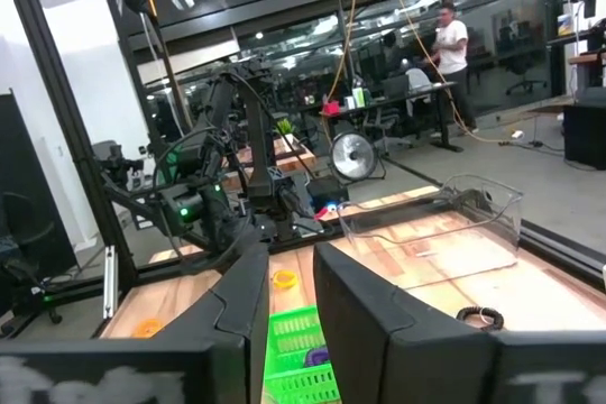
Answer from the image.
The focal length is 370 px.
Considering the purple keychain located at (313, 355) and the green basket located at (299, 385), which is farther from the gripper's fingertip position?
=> purple keychain
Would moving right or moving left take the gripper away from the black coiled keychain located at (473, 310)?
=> left
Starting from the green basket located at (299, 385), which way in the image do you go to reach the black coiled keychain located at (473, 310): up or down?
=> up
